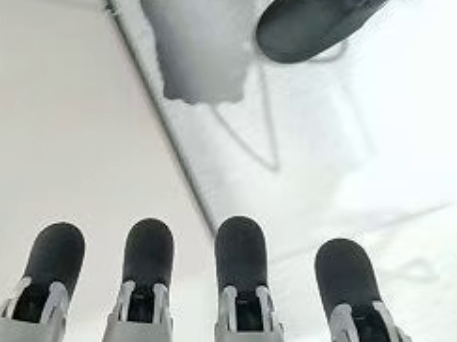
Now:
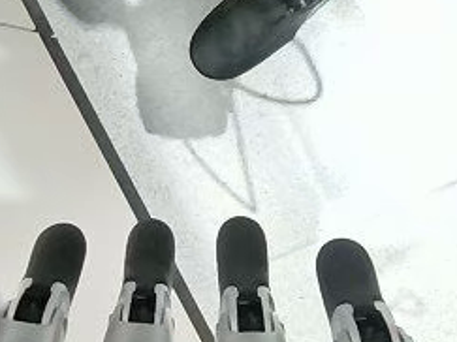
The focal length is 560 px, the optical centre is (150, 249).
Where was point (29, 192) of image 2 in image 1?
[105, 179]
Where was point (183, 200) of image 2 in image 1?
[239, 185]
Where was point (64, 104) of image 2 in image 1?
[134, 89]
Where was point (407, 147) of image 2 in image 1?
out of view
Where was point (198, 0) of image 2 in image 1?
out of view
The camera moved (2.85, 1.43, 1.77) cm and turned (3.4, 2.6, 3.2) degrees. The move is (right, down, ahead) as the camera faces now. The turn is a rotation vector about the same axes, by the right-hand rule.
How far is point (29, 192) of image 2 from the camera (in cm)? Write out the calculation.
Match in image 1: (105, 179)
Lens distortion: small
With the camera's turn undone = (105, 179) rotated by (-3.4, -2.6, -3.2) degrees = (77, 216)
Shift in x = 77 − 29 = 48 px
Pixels from centre = 77 − 150 = -73 px
Depth = (focal length × move right − pixels from centre × move ahead) ÷ shift = (560 × 2.85 − (-73) × 1.77) ÷ 48 = (1596 − (-129.21)) ÷ 48 = 1725.21 ÷ 48 = 35.9 cm
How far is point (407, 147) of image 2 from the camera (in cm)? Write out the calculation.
Match in image 1: out of view, so can't triangulate
Estimated depth ≈ 51.4 cm
